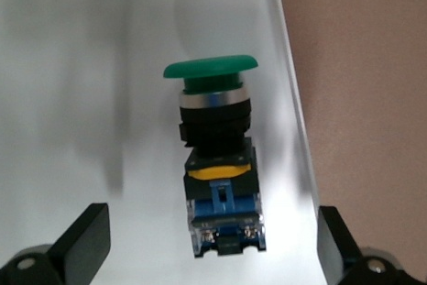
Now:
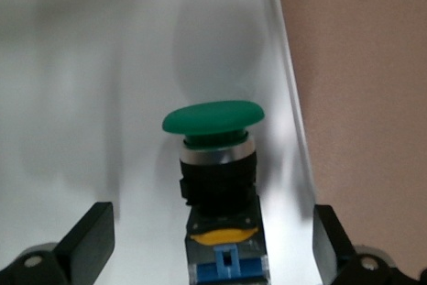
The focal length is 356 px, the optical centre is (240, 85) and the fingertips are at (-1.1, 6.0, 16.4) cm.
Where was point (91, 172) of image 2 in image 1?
[100, 142]
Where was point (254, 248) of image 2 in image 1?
[248, 185]
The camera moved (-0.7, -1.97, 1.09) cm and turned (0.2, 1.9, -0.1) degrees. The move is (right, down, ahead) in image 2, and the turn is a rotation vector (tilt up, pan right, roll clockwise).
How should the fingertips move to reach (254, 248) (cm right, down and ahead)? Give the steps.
Match in image 1: (248, 185)
Lens distortion: small
Corrected for the turn = (248, 185) rotated by (-0.2, -1.9, 0.1) degrees = (236, 186)
Shift in y = 186 - 248 = -62 px
Pixels from centre = 186 - 85 = 101 px
Depth = (focal length × move down - pixels from centre × move ahead) / shift = (356 × (-1.97) - 101 × 1.09) / (-62) = (-701.32 - 110.09) / (-62) = -811.41 / (-62) = 13.1 cm
Right of the camera = (x - centre x) × depth / focal length = (254 - 240) × 13.1 / 356 = 0.5 cm
Down from the camera = (y - centre y) × depth / focal length = (248 - 85) × 13.1 / 356 = 6.0 cm
From the fingertips = (right, down, depth) - fingertips = (0.5, 6.0, 13.1) - (-1.1, 6.0, 16.4) = (1.6, 0.0, -3.3) cm
Between the fingers? maybe
